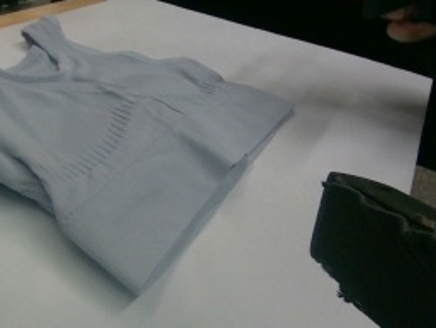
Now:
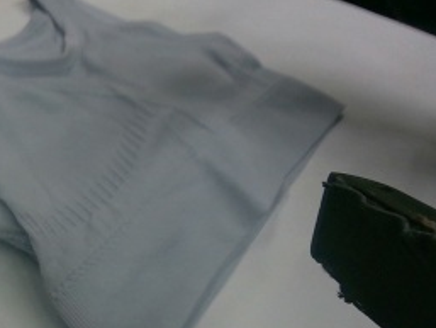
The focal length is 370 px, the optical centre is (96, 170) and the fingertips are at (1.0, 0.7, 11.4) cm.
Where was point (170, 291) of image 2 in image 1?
[159, 222]
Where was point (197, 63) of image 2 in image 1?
[169, 78]
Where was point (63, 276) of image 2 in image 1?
[72, 208]
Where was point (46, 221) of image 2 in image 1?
[55, 171]
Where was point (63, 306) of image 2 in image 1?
[73, 230]
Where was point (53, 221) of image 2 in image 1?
[61, 173]
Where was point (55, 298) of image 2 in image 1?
[66, 224]
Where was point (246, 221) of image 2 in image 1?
[217, 175]
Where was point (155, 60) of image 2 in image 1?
[134, 75]
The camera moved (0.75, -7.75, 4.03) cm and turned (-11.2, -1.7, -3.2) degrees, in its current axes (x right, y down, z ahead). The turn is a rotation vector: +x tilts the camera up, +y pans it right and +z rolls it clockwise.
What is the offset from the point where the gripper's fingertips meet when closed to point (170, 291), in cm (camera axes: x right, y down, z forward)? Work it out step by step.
In image 1: (159, 222)
Lens distortion: small
With the camera's turn undone = (159, 222) rotated by (11.2, 1.7, 3.2) degrees = (169, 153)
Disparity in y = 153 - 291 = -138 px
Pixels from centre = 153 - 170 = -17 px
Depth = (focal length * move down - pixels from centre * move ahead) / disparity = (370 * (-7.75) - (-17) * 4.03) / (-138) = (-2867.5 - (-68.51)) / (-138) = -2798.99 / (-138) = 20.3 cm
Right of the camera = (x - centre x) * depth / focal length = (170 - 96) * 20.3 / 370 = 4.1 cm
Down from the camera = (y - centre y) * depth / focal length = (291 - 170) * 20.3 / 370 = 6.6 cm
Offset = (right, down, depth) - fingertips = (4.1, 6.6, 20.3) - (1.0, 0.7, 11.4) = (3.1, 5.9, 8.9) cm
Between the fingers? no
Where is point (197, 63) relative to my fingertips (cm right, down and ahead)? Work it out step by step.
In image 1: (169, 78)
Lens distortion: small
With the camera's turn undone = (169, 78) rotated by (11.2, 1.7, 3.2) degrees = (194, 0)
Disparity in y = 0 - 63 = -63 px
Pixels from centre = 0 - 170 = -170 px
Depth = (focal length * move down - pixels from centre * move ahead) / disparity = (370 * (-7.75) - (-170) * 4.03) / (-63) = (-2867.5 - (-685.1)) / (-63) = -2182.4 / (-63) = 34.6 cm
Right of the camera = (x - centre x) * depth / focal length = (197 - 96) * 34.6 / 370 = 9.4 cm
Down from the camera = (y - centre y) * depth / focal length = (63 - 170) * 34.6 / 370 = -10.0 cm
Offset = (right, down, depth) - fingertips = (9.4, -10.0, 34.6) - (1.0, 0.7, 11.4) = (8.4, -10.7, 23.2) cm
Between the fingers? no
